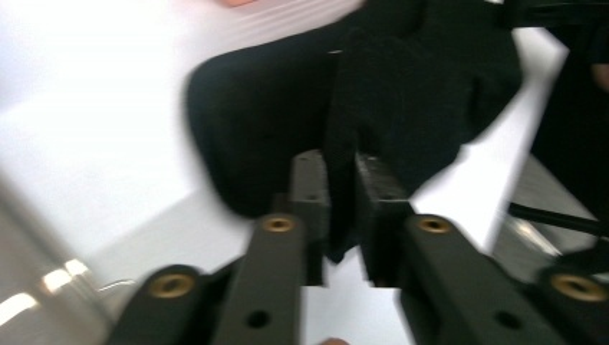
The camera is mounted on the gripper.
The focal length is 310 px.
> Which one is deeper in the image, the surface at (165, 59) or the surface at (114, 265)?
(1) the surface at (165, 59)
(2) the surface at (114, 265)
(1)
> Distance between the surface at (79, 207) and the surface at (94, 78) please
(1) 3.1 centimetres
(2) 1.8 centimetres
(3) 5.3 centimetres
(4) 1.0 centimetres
(3)
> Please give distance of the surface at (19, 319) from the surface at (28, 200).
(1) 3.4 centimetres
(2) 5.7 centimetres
(1)
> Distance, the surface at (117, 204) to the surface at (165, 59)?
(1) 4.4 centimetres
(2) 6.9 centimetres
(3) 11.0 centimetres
(2)
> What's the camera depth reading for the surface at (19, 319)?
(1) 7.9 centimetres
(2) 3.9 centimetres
(1)
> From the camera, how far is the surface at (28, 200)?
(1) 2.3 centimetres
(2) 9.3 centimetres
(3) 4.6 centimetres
(2)
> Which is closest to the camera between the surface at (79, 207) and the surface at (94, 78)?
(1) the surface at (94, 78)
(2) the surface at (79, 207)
(2)
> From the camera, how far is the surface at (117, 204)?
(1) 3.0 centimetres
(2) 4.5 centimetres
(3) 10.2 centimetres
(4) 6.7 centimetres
(3)
